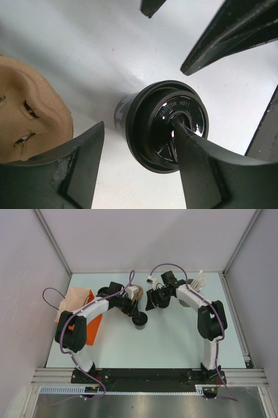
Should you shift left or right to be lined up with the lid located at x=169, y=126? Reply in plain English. For the lid located at x=169, y=126, it's right.
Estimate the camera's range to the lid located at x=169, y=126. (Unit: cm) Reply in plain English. 14.6 cm from the camera.
